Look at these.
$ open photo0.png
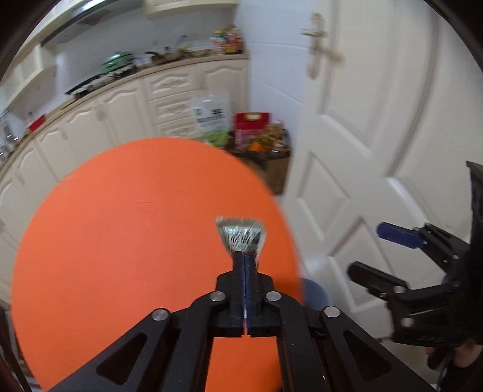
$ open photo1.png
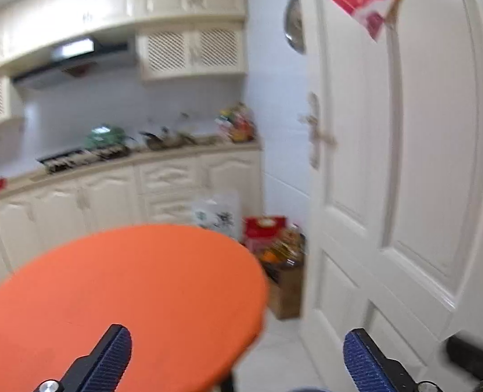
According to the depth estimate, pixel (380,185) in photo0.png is 15.3 inches from the camera.
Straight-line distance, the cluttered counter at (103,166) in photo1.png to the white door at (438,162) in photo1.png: 73.6 inches.
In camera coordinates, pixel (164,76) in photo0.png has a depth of 44.0 inches.
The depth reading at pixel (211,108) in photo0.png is 54.2 inches.
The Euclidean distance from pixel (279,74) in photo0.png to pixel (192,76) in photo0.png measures 27.6 inches.
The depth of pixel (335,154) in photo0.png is 21.8 inches.
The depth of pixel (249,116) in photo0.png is 47.9 inches.
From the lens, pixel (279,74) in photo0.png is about 36.5 inches away.
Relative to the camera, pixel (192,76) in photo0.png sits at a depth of 47.2 inches.
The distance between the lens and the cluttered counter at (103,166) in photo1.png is 70.5 inches.
